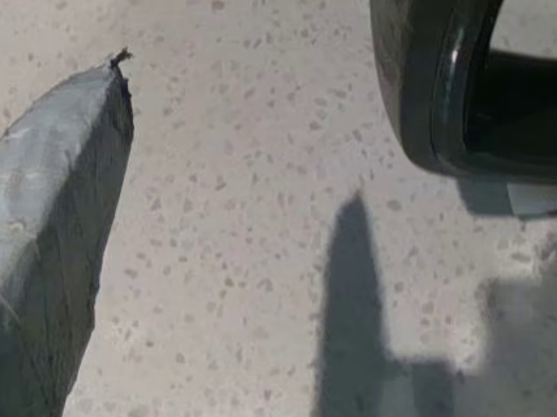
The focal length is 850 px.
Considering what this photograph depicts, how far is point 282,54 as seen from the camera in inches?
11.72

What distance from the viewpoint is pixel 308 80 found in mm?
294

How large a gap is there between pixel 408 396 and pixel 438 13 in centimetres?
16.6

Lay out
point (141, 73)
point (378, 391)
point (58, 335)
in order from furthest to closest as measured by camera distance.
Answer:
point (141, 73) > point (378, 391) > point (58, 335)

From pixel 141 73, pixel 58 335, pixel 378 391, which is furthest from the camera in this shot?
pixel 141 73

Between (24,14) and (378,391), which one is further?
(24,14)

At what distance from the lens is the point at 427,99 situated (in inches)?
5.71

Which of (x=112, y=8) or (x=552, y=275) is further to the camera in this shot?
(x=112, y=8)

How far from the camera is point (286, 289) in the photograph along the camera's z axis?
10.86 inches

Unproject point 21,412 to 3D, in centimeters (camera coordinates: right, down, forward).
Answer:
(-2.7, 2.2, 9.7)

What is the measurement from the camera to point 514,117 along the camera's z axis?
18.0cm

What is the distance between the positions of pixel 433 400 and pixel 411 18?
0.164 m

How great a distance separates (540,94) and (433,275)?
0.327ft

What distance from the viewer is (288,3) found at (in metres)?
0.303

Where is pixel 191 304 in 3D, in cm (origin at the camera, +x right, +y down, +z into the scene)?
(-2.7, 3.0, 27.9)

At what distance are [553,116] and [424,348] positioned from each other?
105mm

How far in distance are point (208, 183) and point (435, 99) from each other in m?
0.153

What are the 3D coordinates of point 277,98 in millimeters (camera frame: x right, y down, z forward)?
(0, -39, 293)

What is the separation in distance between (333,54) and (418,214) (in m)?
0.065

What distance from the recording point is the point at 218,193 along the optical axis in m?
0.288

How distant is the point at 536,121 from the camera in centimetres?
18.1

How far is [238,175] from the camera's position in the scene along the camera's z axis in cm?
28.8
